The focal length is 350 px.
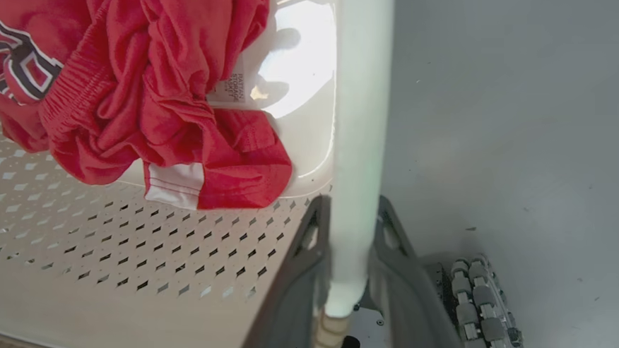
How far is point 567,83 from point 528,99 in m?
0.043

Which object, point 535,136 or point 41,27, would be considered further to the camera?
point 535,136

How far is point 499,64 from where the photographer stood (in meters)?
0.377

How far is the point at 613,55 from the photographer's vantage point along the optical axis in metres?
0.337

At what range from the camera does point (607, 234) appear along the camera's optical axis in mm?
388

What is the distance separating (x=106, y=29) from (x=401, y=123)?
32.6 centimetres

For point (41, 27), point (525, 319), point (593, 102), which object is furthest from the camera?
point (525, 319)

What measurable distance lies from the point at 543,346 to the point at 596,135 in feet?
1.039

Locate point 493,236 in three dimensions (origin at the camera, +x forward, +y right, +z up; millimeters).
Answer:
(444, 249, -85)

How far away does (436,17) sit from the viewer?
0.383 m

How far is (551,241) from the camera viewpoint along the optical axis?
41.4cm

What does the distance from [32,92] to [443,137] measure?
0.390m

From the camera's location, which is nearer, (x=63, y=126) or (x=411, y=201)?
(x=63, y=126)

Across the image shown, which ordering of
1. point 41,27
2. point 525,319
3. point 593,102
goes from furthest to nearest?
point 525,319, point 593,102, point 41,27

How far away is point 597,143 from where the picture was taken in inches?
14.38

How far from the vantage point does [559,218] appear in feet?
1.318

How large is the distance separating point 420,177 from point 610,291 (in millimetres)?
294

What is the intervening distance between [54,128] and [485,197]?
437mm

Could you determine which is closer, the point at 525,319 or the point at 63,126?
the point at 63,126

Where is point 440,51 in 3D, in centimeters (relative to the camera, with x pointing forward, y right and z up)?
(39.3, 15.2, 14.4)

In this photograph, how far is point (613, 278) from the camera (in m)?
0.399

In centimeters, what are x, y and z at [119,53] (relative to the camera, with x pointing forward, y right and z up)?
(20.9, -10.8, 6.9)

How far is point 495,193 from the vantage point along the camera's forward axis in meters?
0.422
